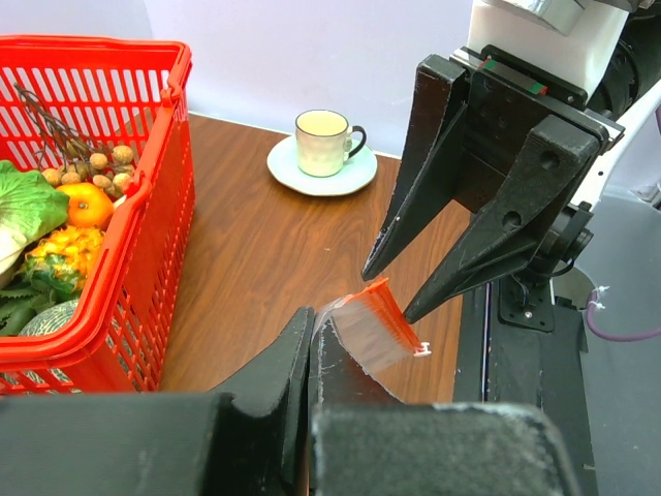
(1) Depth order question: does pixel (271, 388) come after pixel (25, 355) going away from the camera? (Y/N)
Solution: N.
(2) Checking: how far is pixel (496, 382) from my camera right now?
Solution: Approx. 47.7 cm.
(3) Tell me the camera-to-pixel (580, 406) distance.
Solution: Approx. 45.8 cm.
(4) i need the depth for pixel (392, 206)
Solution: Approx. 21.6 cm.
